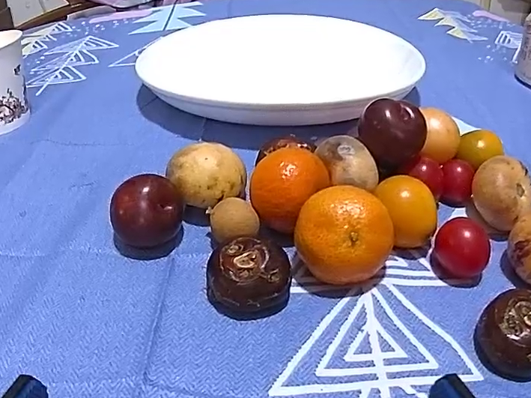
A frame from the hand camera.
Based on the image, is the dark brown round fruit at 146,206 more than 1.6 cm across?
yes
which direction does the red tomato at 462,243 need to be dragged to reach the dark brown round fruit at 146,206, right or left?
left
